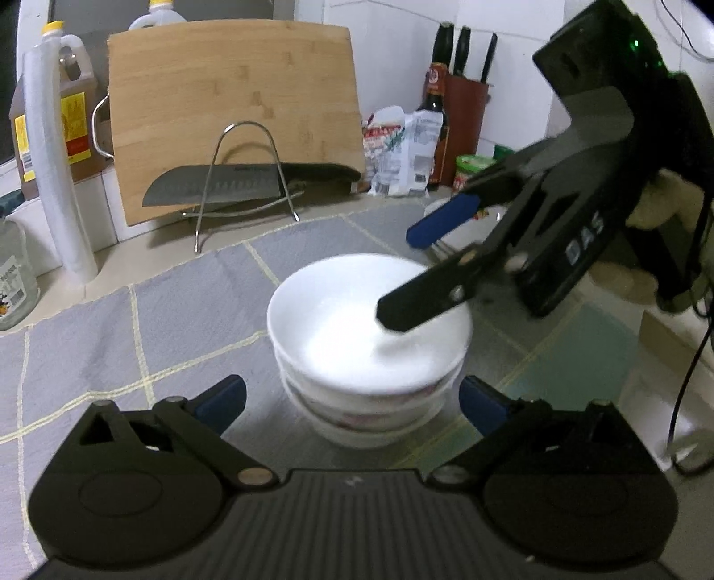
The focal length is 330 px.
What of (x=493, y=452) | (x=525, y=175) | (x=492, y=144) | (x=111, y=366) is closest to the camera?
(x=493, y=452)

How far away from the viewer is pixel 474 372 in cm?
26.8

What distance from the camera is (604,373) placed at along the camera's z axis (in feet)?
0.89

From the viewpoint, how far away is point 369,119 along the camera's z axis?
1.715 feet

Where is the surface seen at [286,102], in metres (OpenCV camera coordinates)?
(-0.089, -0.259, 0.380)

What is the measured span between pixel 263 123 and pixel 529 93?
0.49 meters

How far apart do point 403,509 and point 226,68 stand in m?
0.45

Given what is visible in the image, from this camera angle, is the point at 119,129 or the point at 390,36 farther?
the point at 390,36

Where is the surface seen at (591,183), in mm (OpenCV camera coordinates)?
(82, -40, 88)

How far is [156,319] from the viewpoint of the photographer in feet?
0.92

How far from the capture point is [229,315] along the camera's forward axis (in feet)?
0.96

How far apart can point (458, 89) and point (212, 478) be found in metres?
0.64

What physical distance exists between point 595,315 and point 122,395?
0.52 m

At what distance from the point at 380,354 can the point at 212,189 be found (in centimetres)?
29.1

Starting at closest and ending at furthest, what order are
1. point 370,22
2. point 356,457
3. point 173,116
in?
point 356,457 < point 173,116 < point 370,22

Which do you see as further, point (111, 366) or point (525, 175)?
point (111, 366)

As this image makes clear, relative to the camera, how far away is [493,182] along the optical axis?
0.571ft

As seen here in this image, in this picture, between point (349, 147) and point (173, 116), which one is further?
point (349, 147)

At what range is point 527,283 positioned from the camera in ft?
0.30

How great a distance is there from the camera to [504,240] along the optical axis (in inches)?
3.98

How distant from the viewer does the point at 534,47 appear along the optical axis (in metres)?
0.41

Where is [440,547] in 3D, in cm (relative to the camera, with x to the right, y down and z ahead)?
(1.3, 3.8, 3.9)

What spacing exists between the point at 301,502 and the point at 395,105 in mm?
660
